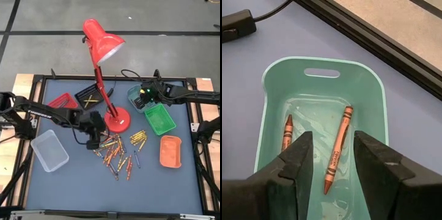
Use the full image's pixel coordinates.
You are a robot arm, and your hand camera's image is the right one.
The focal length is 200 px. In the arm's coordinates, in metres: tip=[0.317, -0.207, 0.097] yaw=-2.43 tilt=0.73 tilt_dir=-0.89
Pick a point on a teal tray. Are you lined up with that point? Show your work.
Teal tray: pixel (376, 98)
Going straight down, the gripper lands at: (323, 164)
Offset right in the image ≈ 0.045 m
Offset up in the image ≈ 0.051 m
Image right, in the arm's axes = (cos(yaw), sin(yaw)) = (cos(-2.43), sin(-2.43)) = (-0.757, -0.653)
Image up, in the arm's axes = (-sin(yaw), cos(yaw)) = (0.653, -0.757)
Move = offset right · image right + offset up · image up = 0.045 · (-0.757, -0.653) + 0.051 · (0.653, -0.757) = (-0.001, -0.068) m
Target = tip + move = (0.317, -0.207) + (-0.001, -0.068) = (0.316, -0.275) m
Length of the move = √((-0.001)² + (-0.068)²) = 0.068 m
Lined up (within 0.02 m)? 0.068 ≥ 0.02, so no
